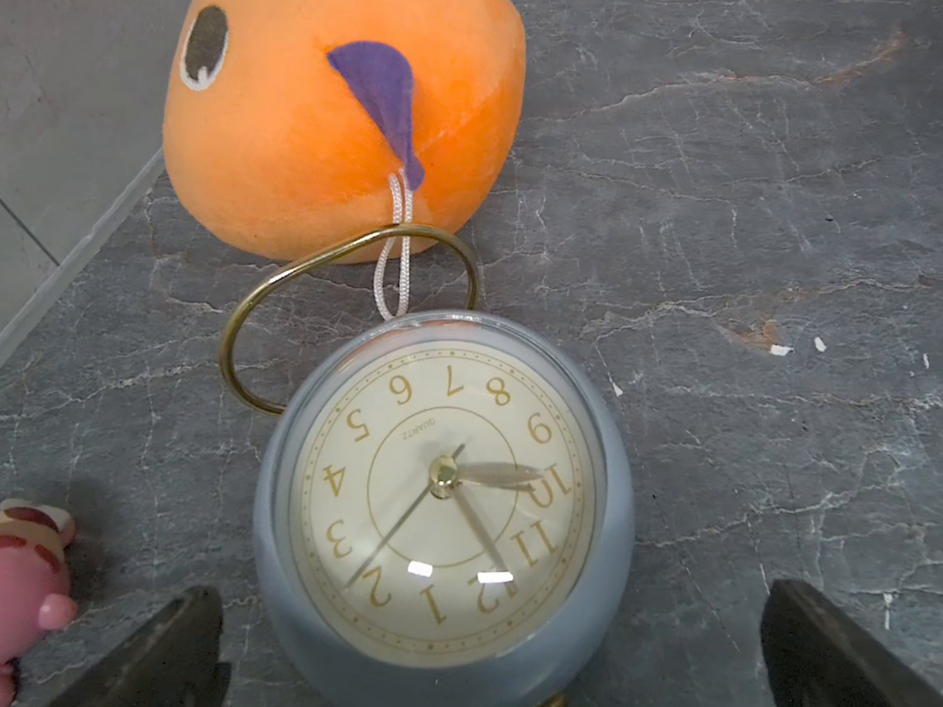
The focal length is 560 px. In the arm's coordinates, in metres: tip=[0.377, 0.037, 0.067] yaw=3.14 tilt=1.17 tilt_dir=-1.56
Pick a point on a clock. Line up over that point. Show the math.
Clock: pixel (442, 510)
Where the gripper would land: (497, 642)
Error right in the picture ≈ -0.011 m
Error up in the picture ≈ 0.023 m
Picture right, in the arm's axes = (cos(yaw), sin(yaw)) = (cos(3.14), sin(3.14)) = (-1.000, 0.002)
Picture up, in the arm's axes = (-sin(yaw), cos(yaw)) = (-0.002, -1.000)
Move = error right × picture right + error up × picture up = -0.011 × (-1.000, 0.002) + 0.023 × (-0.002, -1.000) = (0.011, -0.023) m
Target = tip + move = (0.377, 0.037) + (0.011, -0.023) = (0.388, 0.014) m
Length of the move = √(0.011² + (-0.023)²) = 0.025 m
Lined up to begin with (within 0.02 m)? 0.025 ≥ 0.02, so no
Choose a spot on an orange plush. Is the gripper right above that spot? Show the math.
Orange plush: pixel (340, 98)
Where the gripper would land: (497, 642)
Error right in the picture ≈ -0.038 m
Error up in the picture ≈ 0.110 m
Picture right, in the arm's axes = (cos(yaw), sin(yaw)) = (cos(3.14), sin(3.14)) = (-1.000, 0.002)
Picture up, in the arm's axes = (-sin(yaw), cos(yaw)) = (-0.002, -1.000)
Move = error right × picture right + error up × picture up = -0.038 × (-1.000, 0.002) + 0.110 × (-0.002, -1.000) = (0.038, -0.110) m
Target = tip + move = (0.377, 0.037) + (0.038, -0.110) = (0.415, -0.073) m
Length of the move = √(0.038² + (-0.110)²) = 0.116 m
Lined up (within 0.02 m)? 0.116 ≥ 0.02, so no
